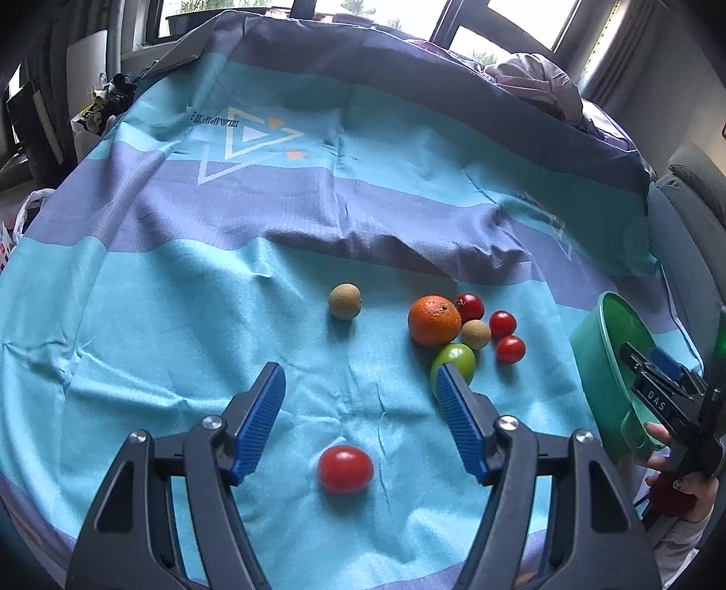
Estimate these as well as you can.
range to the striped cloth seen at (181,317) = 0.166 m
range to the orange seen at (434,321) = 0.203 m
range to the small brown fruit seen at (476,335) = 0.225 m
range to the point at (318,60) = 0.361 m
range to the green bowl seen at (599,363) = 0.186 m
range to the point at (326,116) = 0.392 m
